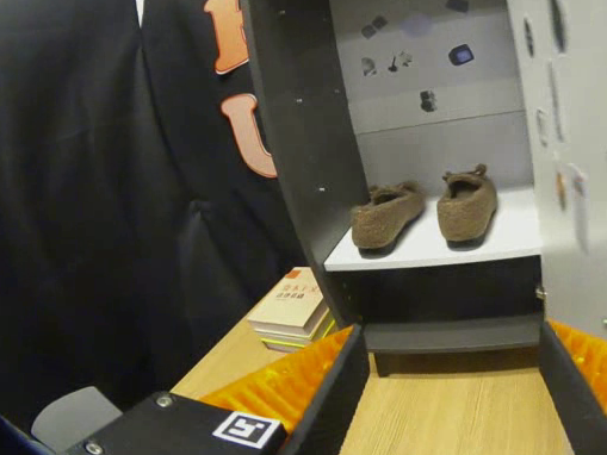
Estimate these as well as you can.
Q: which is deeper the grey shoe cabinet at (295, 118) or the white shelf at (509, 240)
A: the grey shoe cabinet
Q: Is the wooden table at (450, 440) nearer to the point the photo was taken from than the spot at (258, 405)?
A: no
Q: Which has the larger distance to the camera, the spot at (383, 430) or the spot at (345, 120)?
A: the spot at (345, 120)
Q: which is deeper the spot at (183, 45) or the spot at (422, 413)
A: the spot at (183, 45)
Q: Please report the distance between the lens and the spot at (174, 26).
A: about 1136 mm
